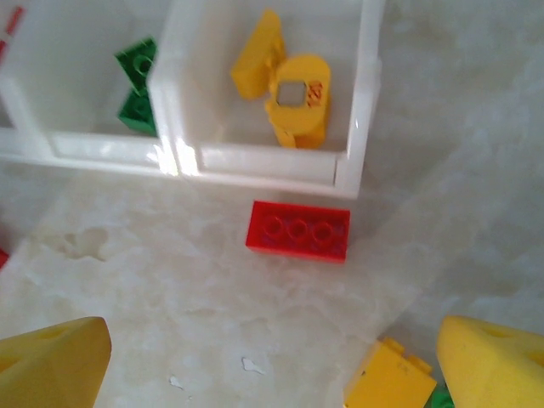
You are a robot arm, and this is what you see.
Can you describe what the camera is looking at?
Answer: The view looks down on a pale, mottled surface with a white divided container at the top and toy bricks in and around it. Green and yellow pieces sit in separate compartments, while a red brick and a yellow one lie outside. Two yellow gripper fingers show at the lower edges.
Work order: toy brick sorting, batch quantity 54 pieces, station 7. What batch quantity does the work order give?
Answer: 54 pieces
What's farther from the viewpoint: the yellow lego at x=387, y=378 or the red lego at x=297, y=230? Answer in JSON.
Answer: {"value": "red lego"}
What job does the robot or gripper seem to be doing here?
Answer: It seems to be sorting toy bricks by colour into a divided container.
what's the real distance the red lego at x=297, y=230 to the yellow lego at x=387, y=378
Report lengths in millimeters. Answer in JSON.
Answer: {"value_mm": 96}
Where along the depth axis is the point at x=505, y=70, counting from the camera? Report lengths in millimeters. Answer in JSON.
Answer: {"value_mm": 244}
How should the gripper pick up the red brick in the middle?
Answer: Grip it gently across its long sides.
